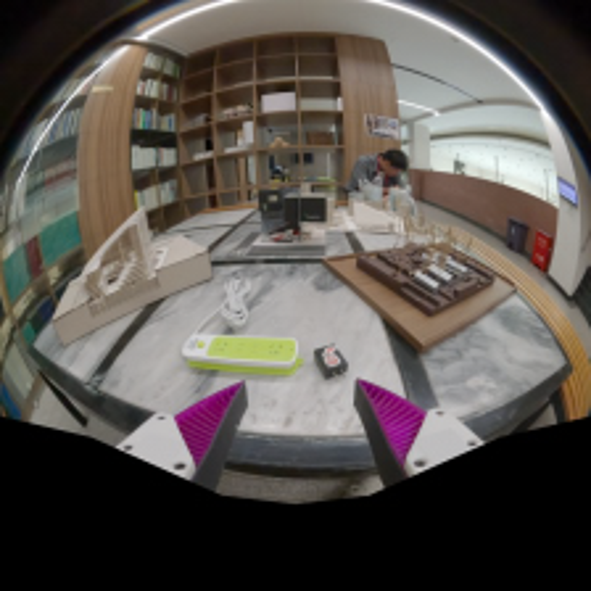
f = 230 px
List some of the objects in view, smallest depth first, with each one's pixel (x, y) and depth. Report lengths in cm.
small black box: [328, 360]; 34.2 cm
green power strip: [204, 352]; 35.2 cm
wooden board: [423, 331]; 40.6 cm
white power cord: [233, 310]; 44.6 cm
white architectural model: [130, 270]; 48.6 cm
brown architectural model: [431, 278]; 53.5 cm
small black box: [291, 204]; 79.0 cm
black box: [310, 209]; 79.0 cm
small black box: [270, 201]; 92.7 cm
black box: [273, 204]; 93.1 cm
white architectural model: [365, 217]; 116.3 cm

